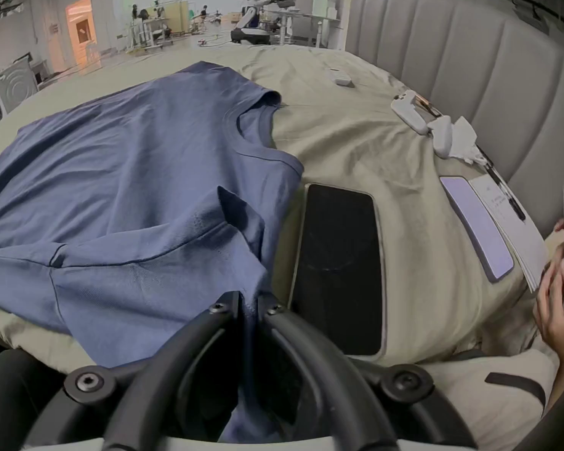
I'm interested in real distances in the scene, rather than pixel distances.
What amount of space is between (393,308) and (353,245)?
0.062 metres

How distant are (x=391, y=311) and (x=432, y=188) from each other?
0.184 meters

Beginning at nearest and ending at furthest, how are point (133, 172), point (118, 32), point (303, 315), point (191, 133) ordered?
point (303, 315) → point (133, 172) → point (191, 133) → point (118, 32)

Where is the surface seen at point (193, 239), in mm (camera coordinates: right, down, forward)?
(-61, 10, 140)

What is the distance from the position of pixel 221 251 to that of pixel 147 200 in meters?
0.093

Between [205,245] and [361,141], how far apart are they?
0.253 metres

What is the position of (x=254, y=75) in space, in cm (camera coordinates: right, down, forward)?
(-5.3, -35.0, 42.1)

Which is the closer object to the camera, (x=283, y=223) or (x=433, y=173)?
(x=283, y=223)

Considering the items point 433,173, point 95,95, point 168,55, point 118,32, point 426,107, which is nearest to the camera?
point 433,173

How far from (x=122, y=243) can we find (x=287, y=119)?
0.880ft

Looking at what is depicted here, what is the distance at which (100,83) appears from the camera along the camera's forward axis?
1.345 ft

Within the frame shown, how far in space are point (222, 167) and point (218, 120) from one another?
0.103 m

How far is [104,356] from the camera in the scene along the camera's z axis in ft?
0.314

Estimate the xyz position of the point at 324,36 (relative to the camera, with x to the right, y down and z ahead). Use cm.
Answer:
(96.4, -344.6, 296.2)

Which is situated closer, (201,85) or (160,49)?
(201,85)

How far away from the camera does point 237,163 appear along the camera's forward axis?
20.9 cm

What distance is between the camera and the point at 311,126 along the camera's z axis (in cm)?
28.8

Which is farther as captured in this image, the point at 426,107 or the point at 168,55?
the point at 168,55

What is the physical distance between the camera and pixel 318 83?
1.373ft

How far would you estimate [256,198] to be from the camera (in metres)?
0.177

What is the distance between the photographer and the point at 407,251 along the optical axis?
0.181 metres

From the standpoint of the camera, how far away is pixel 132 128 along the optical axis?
0.769 ft

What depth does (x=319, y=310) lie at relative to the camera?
0.141 m
